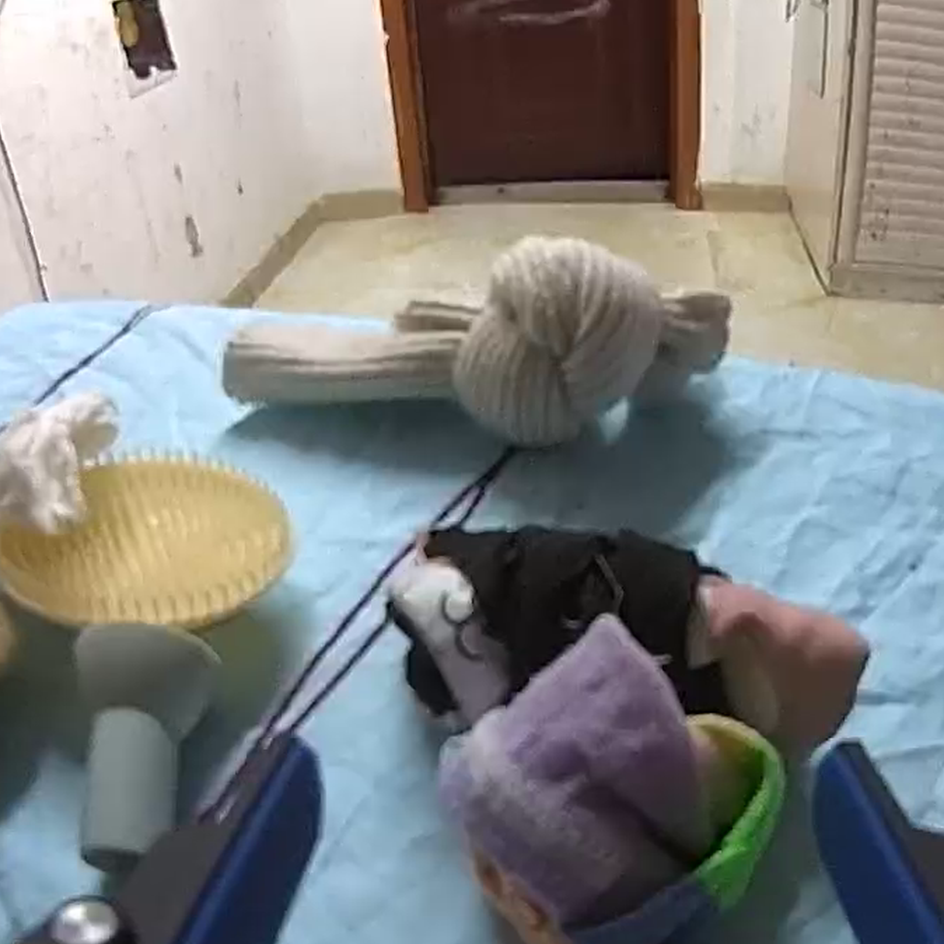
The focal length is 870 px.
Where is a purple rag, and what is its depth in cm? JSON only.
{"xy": [577, 785], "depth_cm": 11.6}
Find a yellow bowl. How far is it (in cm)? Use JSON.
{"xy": [181, 544], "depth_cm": 19.3}
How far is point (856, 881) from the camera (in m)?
0.096
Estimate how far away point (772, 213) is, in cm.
238.5
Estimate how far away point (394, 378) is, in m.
0.245
